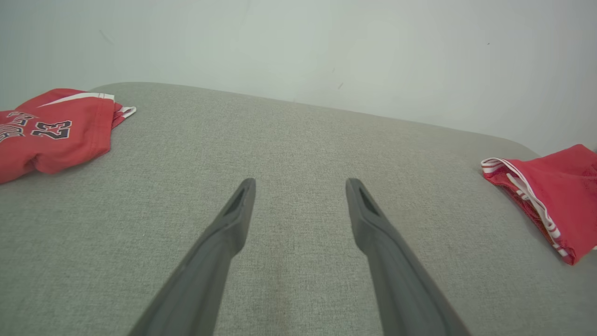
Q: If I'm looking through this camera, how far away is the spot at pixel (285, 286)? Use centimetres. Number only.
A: 17.9
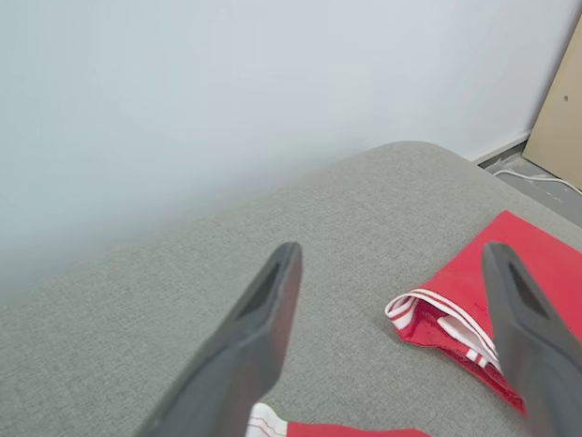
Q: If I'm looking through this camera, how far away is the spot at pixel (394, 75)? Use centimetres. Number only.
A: 72.6
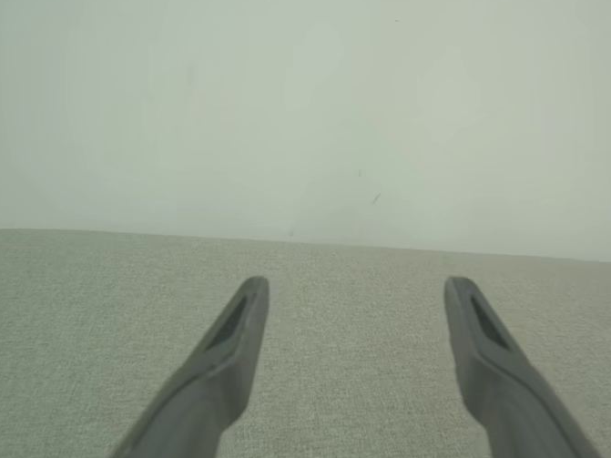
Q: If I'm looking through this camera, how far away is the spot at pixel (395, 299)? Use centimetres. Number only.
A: 38.5
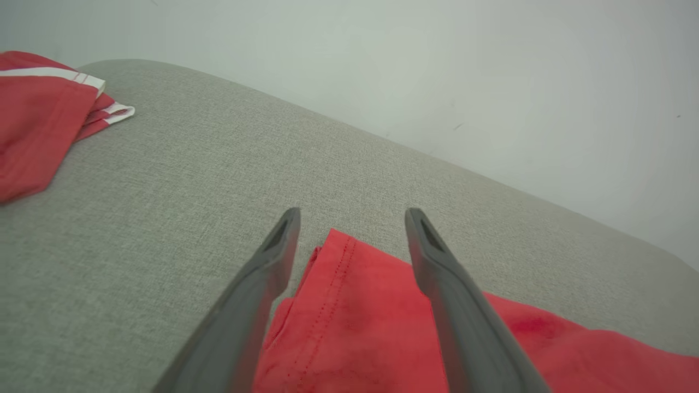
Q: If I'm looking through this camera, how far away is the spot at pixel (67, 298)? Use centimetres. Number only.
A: 11.2
